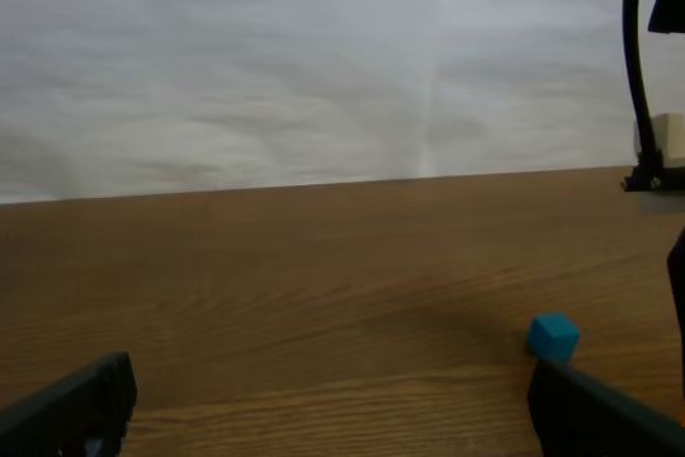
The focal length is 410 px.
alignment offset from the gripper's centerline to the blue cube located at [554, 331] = 17.0 cm to the right, 14.5 cm down
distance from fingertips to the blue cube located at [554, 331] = 29.8 cm
